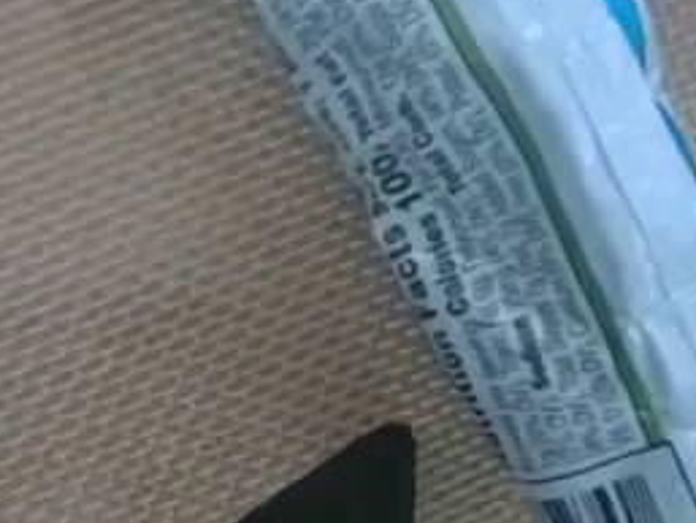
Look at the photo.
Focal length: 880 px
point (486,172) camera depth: 8.5 cm.
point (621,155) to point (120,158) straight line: 5.5 cm.
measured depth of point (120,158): 10.3 cm.
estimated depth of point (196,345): 10.5 cm.
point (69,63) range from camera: 10.2 cm.
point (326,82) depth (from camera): 8.9 cm.
